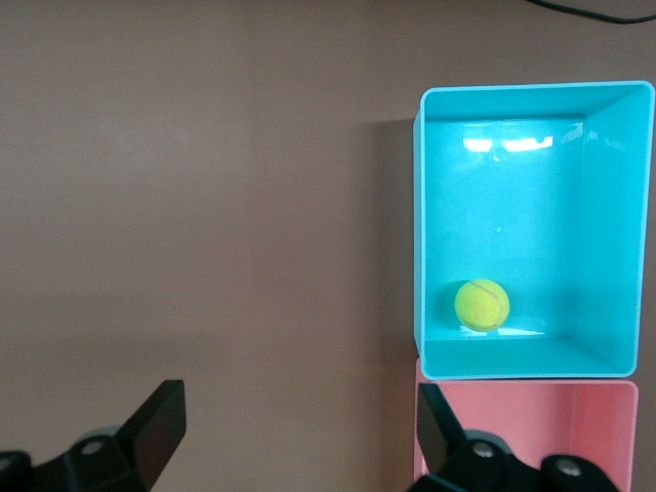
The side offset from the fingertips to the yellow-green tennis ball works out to 20 cm right.
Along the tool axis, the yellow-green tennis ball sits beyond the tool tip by 31 cm.
